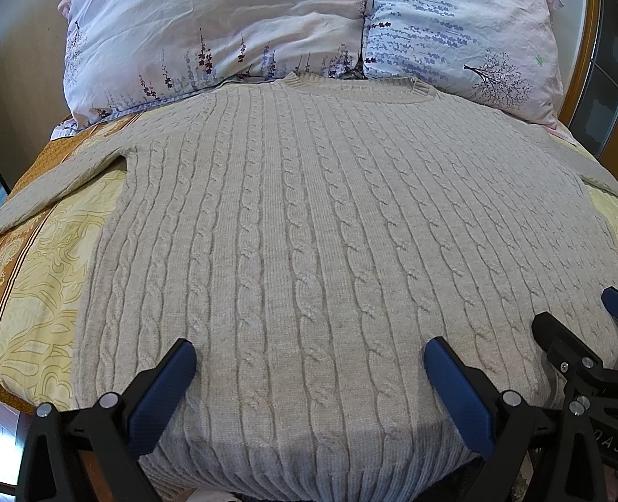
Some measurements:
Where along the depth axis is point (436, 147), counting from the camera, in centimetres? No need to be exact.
22 centimetres

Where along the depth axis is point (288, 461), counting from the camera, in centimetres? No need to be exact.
8 centimetres

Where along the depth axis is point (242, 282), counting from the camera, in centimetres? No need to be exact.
12 centimetres

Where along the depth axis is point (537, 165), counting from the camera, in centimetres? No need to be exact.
22 centimetres

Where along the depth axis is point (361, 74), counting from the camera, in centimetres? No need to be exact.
36 centimetres

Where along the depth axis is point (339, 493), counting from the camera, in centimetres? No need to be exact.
8 centimetres

